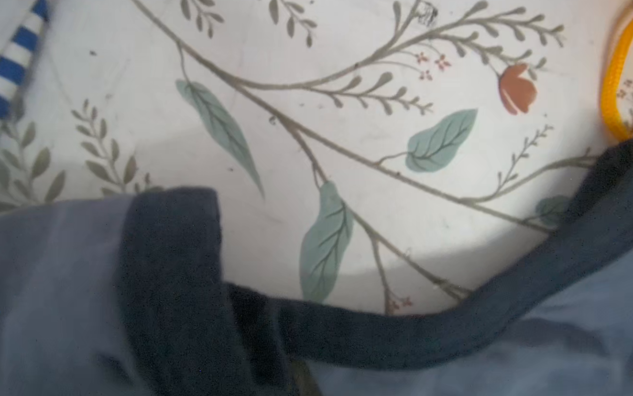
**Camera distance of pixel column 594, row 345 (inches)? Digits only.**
5.0

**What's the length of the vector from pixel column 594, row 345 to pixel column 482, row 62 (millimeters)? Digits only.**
96

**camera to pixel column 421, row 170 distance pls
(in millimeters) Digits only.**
113

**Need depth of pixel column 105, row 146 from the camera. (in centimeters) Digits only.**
8.4

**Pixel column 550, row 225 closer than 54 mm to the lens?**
no

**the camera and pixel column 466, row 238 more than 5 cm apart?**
yes

